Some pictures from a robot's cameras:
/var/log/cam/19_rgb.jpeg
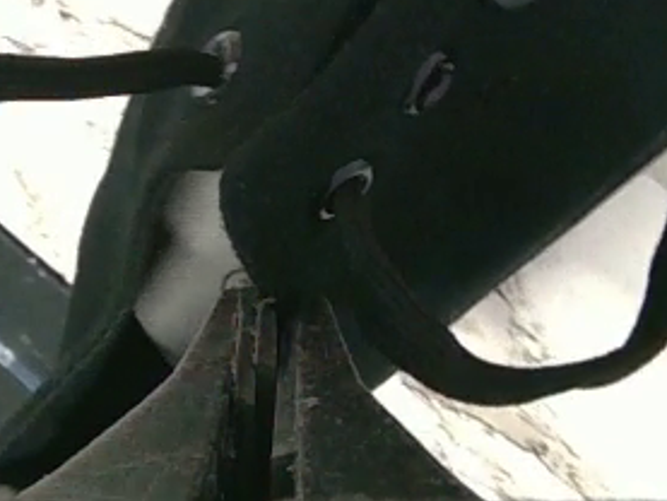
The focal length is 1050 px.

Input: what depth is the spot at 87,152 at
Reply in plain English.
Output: 11.4in, roughly.
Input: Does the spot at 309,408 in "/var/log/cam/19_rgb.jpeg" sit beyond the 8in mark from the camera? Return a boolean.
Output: false
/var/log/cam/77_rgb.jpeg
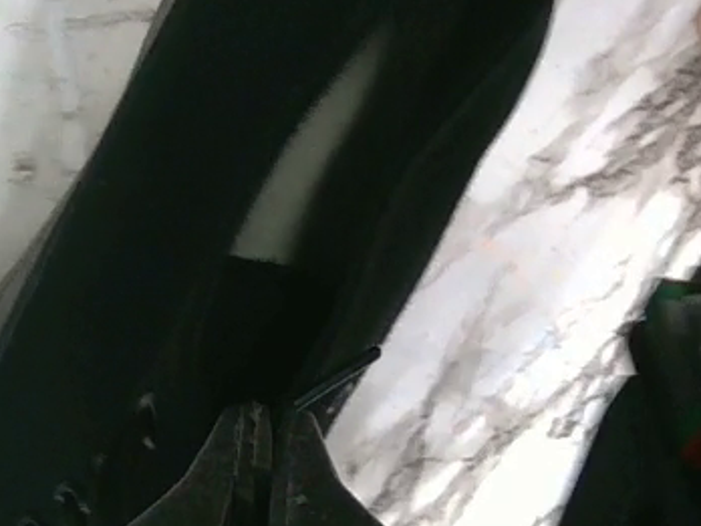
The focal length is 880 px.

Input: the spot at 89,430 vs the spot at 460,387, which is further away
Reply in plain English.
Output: The spot at 460,387, by depth.
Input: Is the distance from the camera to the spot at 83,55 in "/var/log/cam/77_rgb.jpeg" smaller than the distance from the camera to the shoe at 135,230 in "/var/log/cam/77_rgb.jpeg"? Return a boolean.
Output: false
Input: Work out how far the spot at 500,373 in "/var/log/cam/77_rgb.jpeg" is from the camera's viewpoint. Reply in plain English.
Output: I'd estimate 11.8in.
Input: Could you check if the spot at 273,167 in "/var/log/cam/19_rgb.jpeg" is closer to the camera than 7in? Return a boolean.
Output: true
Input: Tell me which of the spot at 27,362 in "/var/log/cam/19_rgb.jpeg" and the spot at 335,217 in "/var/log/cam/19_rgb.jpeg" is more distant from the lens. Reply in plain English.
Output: The spot at 27,362 in "/var/log/cam/19_rgb.jpeg", I'd say.
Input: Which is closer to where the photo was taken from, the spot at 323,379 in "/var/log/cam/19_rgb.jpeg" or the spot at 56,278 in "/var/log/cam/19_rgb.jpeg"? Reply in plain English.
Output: I'd say the spot at 323,379 in "/var/log/cam/19_rgb.jpeg".
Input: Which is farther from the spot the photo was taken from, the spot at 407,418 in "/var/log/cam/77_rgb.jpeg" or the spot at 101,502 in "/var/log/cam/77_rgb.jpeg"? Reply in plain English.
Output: The spot at 407,418 in "/var/log/cam/77_rgb.jpeg" is deeper.
